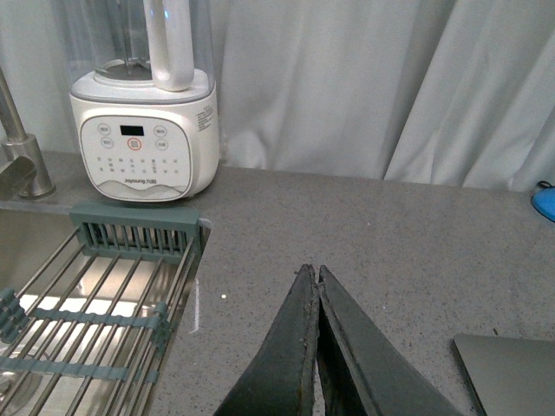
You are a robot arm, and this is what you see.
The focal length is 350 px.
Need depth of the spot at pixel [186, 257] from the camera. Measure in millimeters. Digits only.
489
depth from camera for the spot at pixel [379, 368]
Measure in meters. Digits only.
0.062
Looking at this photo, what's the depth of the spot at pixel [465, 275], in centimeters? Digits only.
46.9
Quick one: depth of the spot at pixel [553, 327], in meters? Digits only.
0.405
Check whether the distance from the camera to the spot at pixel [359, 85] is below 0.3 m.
no
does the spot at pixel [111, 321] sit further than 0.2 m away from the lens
yes
